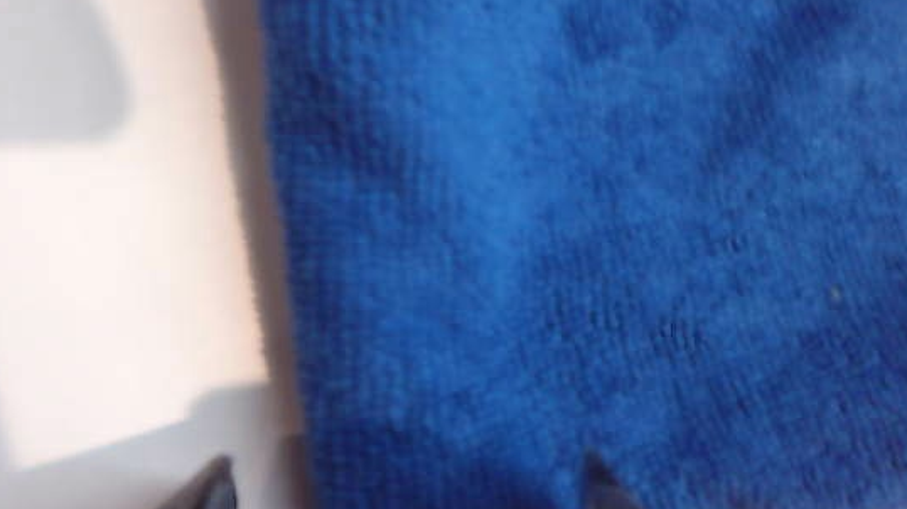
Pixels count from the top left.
Query: How far away from the fingertips is the blue rag located at <638, 48>, in cm? Leave out the unit.
Result: 8
